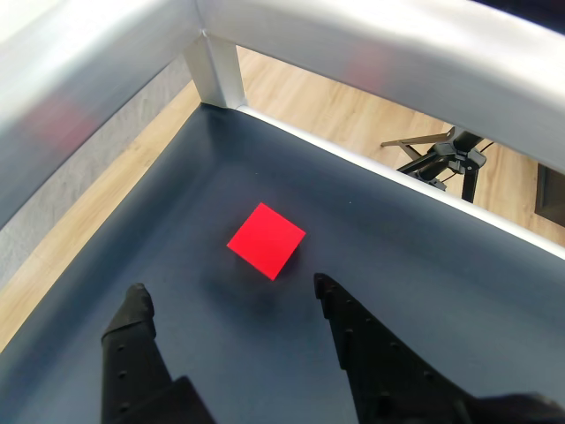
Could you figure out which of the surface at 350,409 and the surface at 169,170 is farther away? Looks like the surface at 169,170.
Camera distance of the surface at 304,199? It's 5.9 inches away.
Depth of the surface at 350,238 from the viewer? Looks like 5.5 inches.
